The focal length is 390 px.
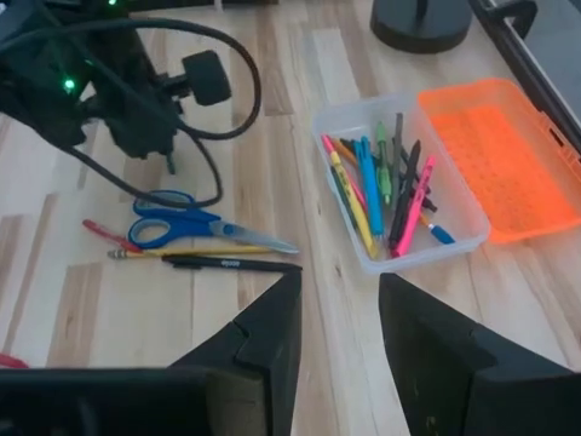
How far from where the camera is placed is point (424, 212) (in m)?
0.419

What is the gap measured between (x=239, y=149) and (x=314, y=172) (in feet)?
0.329

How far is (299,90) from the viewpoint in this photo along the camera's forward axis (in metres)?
0.547

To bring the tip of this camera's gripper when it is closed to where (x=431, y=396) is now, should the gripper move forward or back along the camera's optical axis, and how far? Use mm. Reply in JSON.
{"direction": "back", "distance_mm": 37}

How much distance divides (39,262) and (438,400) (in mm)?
455

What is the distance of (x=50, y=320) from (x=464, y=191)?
16.95 inches

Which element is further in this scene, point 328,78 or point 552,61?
point 552,61

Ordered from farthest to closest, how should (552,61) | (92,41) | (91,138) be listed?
(552,61), (91,138), (92,41)

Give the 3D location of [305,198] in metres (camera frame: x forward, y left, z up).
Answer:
(0.447, -0.018, 0.023)

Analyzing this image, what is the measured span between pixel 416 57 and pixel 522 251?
1.078ft

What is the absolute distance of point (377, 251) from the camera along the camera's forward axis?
397mm

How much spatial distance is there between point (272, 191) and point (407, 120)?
18.9cm

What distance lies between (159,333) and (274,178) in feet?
0.683

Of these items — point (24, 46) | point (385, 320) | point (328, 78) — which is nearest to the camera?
point (385, 320)

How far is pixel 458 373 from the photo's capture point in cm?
6.2

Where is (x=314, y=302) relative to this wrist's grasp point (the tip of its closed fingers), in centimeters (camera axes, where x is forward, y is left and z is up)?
(27.1, -0.9, -6.2)

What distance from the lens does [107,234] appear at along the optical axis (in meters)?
0.428

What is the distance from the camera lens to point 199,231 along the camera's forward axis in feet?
1.385

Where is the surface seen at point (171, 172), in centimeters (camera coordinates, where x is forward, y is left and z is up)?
(47.5, 14.2, 5.4)

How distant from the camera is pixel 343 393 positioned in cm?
33.4

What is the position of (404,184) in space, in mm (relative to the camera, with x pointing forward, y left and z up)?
(423, -124, 36)

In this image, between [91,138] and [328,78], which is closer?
[91,138]

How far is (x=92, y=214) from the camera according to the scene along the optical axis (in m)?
0.449

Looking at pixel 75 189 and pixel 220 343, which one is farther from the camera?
pixel 75 189

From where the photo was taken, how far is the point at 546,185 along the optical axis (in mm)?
432

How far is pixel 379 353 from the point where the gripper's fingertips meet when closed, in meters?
0.271

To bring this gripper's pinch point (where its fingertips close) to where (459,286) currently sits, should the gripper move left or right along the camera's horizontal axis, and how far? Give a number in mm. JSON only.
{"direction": "right", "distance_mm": 152}
